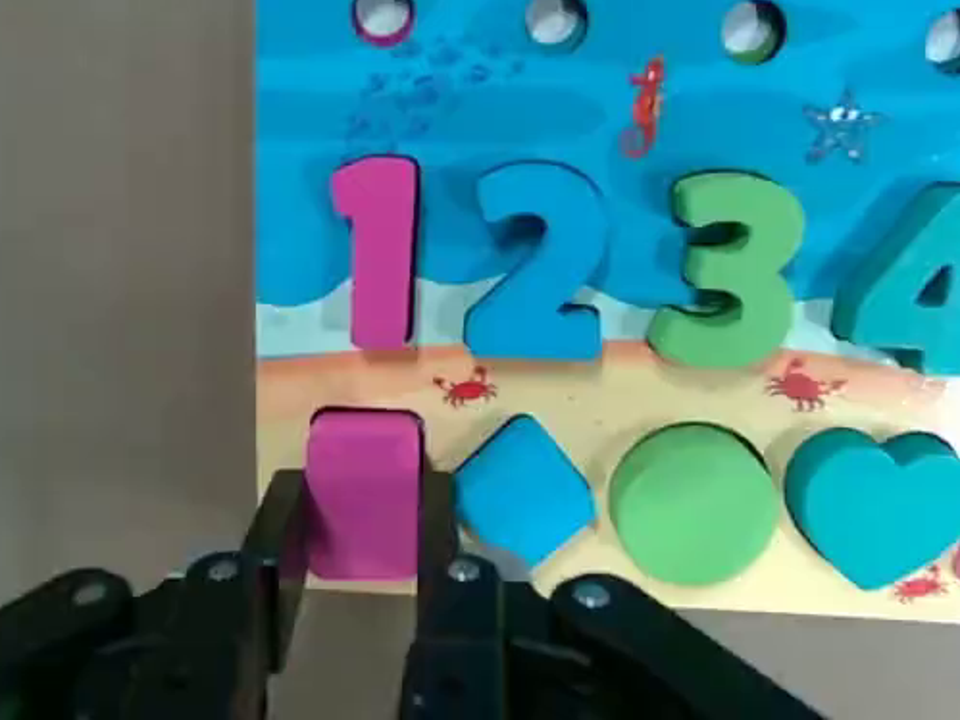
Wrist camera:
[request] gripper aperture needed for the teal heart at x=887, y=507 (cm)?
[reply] It measures about 3.6 centimeters.
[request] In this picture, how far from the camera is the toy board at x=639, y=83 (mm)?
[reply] About 140 millimeters from the camera.
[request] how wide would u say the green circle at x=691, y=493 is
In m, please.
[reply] Just about 0.032 meters.
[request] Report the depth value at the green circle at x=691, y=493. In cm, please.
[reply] Somewhere near 15.2 centimeters.
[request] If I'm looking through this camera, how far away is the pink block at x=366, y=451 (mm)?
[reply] It's about 144 millimeters away.
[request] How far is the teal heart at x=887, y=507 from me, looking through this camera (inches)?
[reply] About 5.9 inches.
